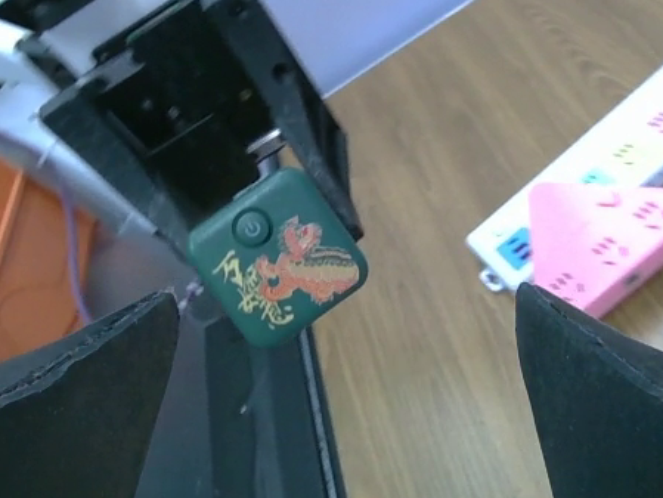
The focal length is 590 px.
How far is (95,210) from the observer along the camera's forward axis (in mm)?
947

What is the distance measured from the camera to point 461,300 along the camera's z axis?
55.0 cm

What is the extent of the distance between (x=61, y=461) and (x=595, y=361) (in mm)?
87

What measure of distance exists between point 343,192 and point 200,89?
0.086 m

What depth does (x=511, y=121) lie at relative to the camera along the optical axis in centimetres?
62.3

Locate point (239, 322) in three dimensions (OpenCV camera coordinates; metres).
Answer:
(-0.035, 0.028, 0.231)

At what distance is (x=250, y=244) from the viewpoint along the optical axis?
0.227m

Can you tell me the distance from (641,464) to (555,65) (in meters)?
0.629

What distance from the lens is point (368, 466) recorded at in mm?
521

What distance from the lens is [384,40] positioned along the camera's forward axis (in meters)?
0.855

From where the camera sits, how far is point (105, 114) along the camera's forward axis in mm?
260

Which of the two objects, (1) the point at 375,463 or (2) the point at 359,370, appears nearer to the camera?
(1) the point at 375,463

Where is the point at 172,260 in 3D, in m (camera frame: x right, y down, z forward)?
(-0.226, 0.016, 0.848)

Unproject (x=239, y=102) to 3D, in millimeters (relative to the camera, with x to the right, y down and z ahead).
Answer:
(-45, -73, 291)

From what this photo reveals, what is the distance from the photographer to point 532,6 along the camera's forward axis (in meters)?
0.694

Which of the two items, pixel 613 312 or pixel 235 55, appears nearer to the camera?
pixel 235 55

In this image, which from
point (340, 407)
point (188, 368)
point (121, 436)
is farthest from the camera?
point (188, 368)

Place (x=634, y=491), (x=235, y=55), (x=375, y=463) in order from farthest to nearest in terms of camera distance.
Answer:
(x=375, y=463), (x=235, y=55), (x=634, y=491)

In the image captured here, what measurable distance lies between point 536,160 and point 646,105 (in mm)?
114

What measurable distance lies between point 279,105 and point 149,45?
0.205 ft

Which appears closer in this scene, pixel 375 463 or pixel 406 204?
pixel 375 463

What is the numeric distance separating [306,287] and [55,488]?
0.142m

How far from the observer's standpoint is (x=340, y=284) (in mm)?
231
